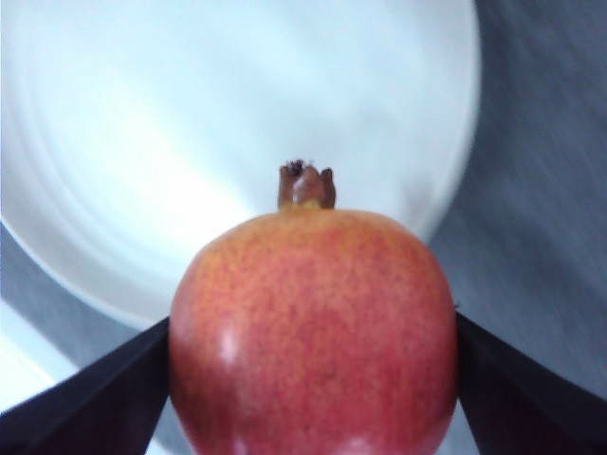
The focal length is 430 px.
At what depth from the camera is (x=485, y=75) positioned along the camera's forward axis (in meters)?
0.17

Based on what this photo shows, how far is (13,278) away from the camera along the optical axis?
202 mm

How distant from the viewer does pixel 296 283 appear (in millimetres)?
86

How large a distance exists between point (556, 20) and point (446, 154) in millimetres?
64

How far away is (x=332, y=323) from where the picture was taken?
8.4 cm

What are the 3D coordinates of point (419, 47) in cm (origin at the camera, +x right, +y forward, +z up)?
(4.2, 16.8, 6.9)

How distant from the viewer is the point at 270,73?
176 millimetres

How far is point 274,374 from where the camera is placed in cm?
8.2

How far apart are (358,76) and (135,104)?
0.308 ft

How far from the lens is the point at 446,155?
177mm

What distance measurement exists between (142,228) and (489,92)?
0.16 metres

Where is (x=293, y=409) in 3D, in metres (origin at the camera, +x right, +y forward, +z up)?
(-0.003, 0.081, -0.035)

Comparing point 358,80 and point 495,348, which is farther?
point 358,80

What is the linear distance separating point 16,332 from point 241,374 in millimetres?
182

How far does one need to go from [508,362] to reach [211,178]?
13.7 centimetres

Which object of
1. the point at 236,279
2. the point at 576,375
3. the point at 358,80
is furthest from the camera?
the point at 576,375

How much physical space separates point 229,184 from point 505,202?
11.8 centimetres

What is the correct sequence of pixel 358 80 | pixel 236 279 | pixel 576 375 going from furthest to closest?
pixel 576 375, pixel 358 80, pixel 236 279

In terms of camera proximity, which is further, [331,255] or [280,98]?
[280,98]

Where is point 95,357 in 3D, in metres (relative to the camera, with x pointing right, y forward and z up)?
(-0.105, 0.209, -0.064)

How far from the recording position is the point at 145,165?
0.19 meters

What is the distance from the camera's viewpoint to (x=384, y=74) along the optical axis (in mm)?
171

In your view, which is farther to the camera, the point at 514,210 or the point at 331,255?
the point at 514,210
